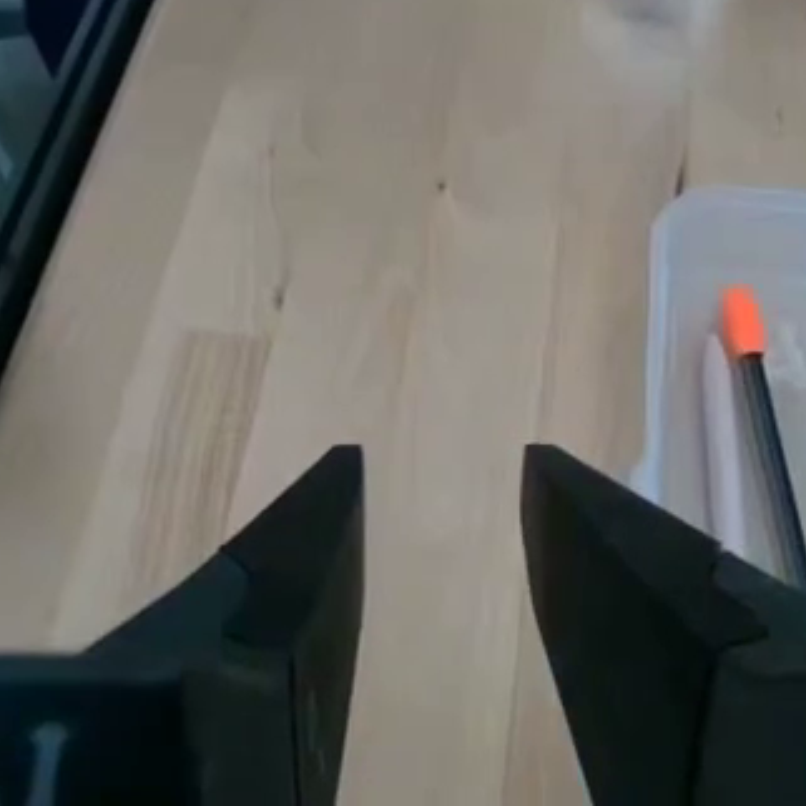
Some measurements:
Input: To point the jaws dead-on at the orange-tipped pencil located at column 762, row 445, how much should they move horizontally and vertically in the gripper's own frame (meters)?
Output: 0.10 m right, 0.05 m down.
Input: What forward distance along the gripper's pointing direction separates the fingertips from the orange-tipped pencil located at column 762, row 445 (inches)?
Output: 5 in.
